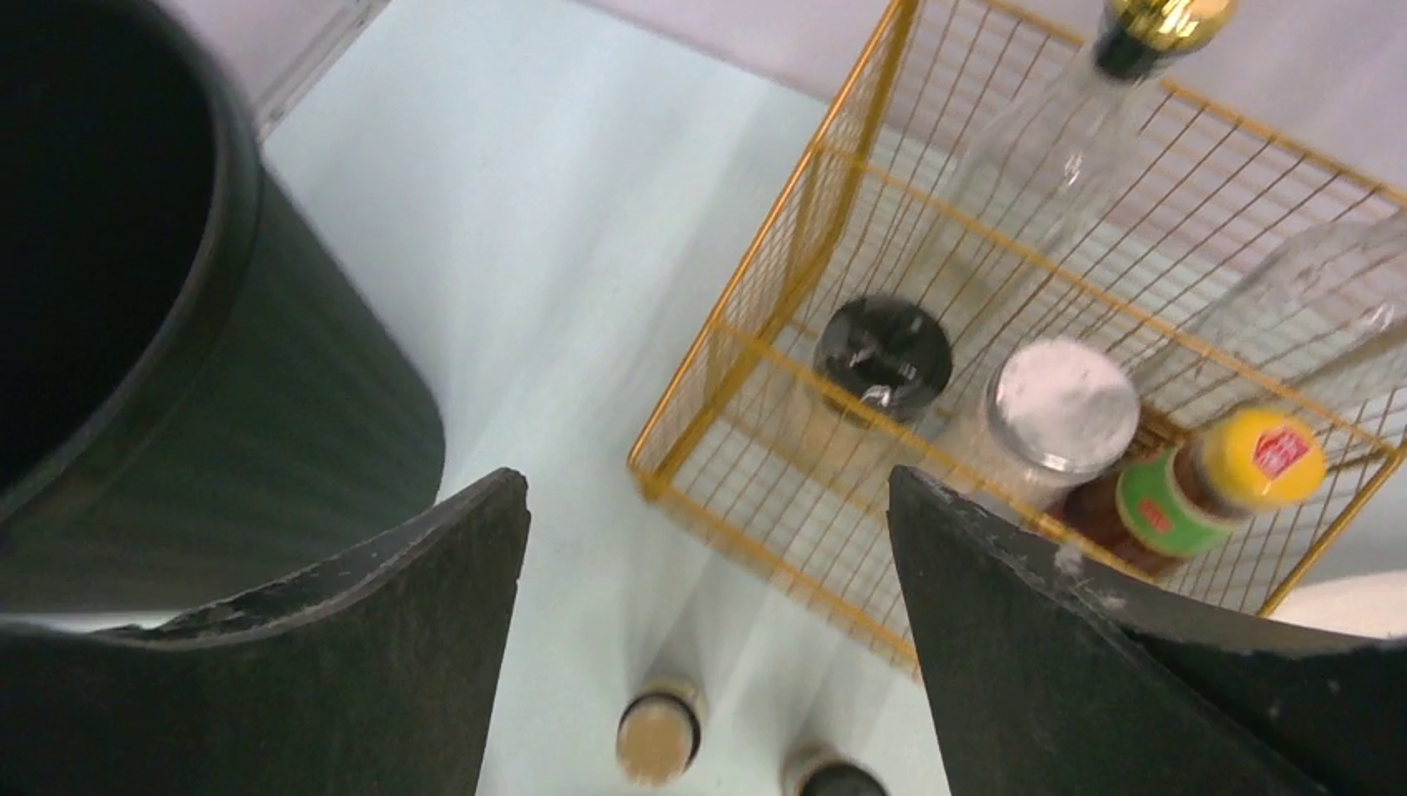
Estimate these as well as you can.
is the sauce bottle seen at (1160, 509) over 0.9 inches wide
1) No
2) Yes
2) Yes
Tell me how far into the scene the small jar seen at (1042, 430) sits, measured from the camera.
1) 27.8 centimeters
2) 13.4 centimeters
1) 27.8 centimeters
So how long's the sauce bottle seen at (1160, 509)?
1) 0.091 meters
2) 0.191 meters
1) 0.091 meters
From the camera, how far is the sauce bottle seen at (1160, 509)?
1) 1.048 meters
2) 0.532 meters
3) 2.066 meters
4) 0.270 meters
4) 0.270 meters
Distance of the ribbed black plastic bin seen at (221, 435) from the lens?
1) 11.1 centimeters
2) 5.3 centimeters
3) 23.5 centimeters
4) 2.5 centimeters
3) 23.5 centimeters
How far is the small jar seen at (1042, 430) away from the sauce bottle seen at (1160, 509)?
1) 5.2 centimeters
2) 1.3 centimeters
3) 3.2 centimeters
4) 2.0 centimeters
1) 5.2 centimeters
